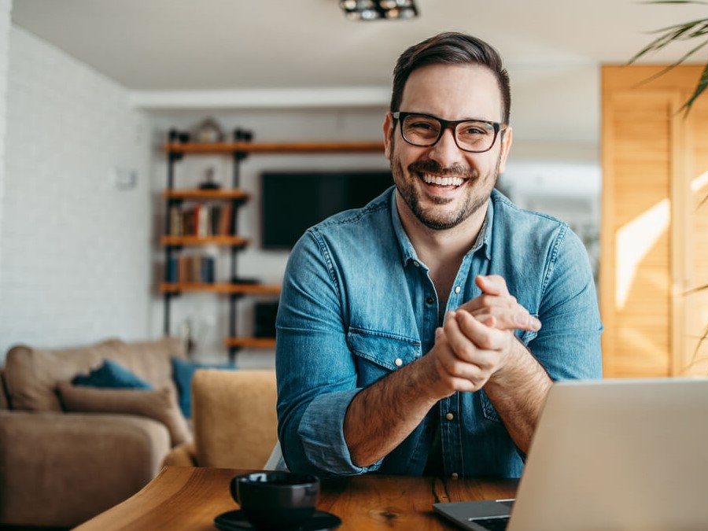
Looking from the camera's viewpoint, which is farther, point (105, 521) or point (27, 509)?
point (27, 509)

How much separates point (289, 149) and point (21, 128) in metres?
2.03

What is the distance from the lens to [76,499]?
3250mm

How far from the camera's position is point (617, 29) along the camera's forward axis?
13.3ft

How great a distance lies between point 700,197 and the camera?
14.8 feet

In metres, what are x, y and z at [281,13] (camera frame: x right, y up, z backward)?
(-0.38, 1.32, -3.99)

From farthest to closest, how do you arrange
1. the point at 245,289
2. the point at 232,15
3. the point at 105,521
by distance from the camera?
the point at 245,289, the point at 232,15, the point at 105,521

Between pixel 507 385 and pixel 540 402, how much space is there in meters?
0.07

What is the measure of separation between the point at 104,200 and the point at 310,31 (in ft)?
6.58

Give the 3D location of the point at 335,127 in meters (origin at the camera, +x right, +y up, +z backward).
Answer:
(-0.14, 1.07, -5.91)

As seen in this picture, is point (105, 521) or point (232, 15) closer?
point (105, 521)

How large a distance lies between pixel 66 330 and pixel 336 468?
4099 millimetres

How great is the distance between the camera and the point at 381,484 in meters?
1.03

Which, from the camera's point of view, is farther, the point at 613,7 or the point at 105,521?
the point at 613,7

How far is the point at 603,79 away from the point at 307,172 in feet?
7.67

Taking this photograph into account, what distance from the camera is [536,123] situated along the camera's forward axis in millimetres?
5063

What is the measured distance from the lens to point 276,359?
1256 mm

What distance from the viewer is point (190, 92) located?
555cm

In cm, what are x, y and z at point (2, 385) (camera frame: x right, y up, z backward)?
(-167, -57, -366)

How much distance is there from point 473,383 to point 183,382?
412cm

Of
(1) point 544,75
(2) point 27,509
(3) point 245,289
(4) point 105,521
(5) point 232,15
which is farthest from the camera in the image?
(3) point 245,289

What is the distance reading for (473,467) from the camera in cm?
127

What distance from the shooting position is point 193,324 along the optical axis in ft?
19.9
